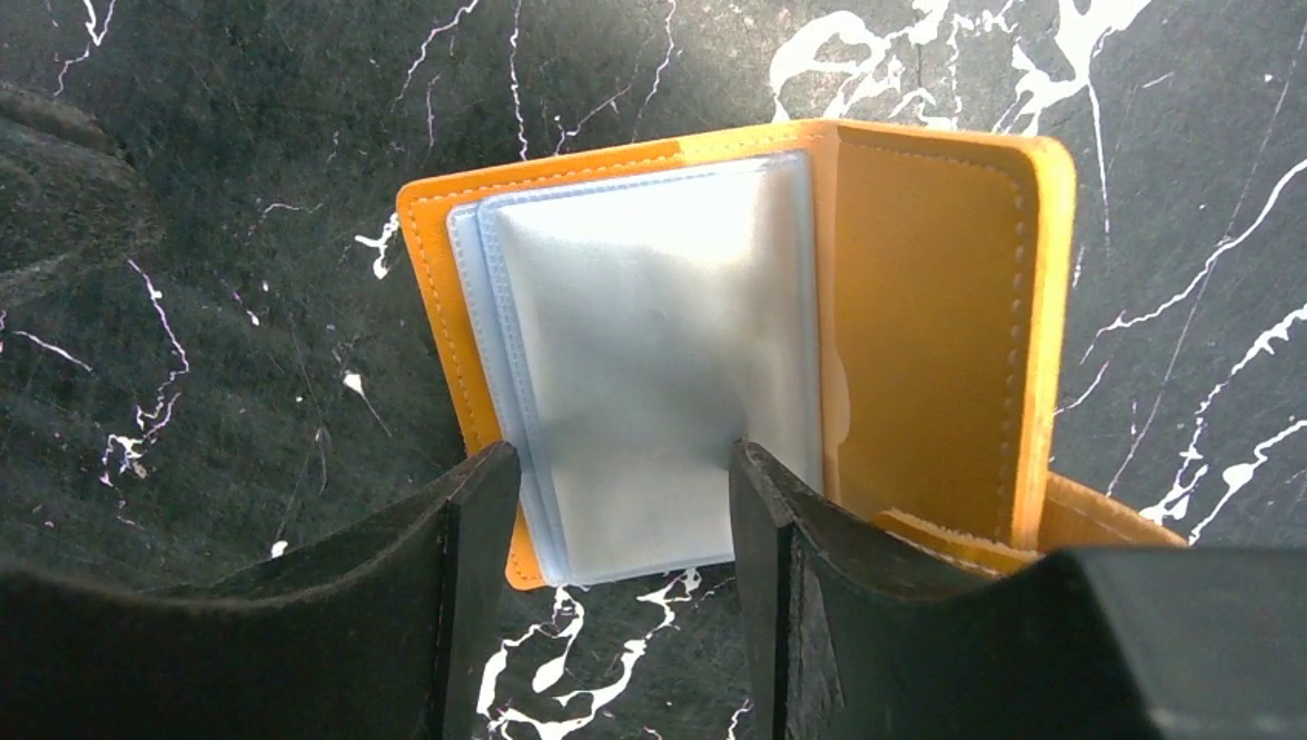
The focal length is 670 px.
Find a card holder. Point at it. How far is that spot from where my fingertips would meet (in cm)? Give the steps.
Where the fingertips would meet: pixel (619, 456), depth: about 14.9 cm
Card holder: pixel (637, 278), depth: about 13.7 cm
Forward = object depth - fingertip depth = 13.7 - 14.9 = -1.2 cm
Right of the fingertips: about 0.4 cm
Down from the fingertips: about -3.8 cm
Straight-line distance = sqrt(forward^2 + right^2 + down^2) = sqrt((-1.2)^2 + 0.4^2 + (-3.8)^2) = 4.0 cm
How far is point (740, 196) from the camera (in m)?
0.132
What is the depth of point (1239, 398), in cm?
15.9
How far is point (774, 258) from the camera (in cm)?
13.6
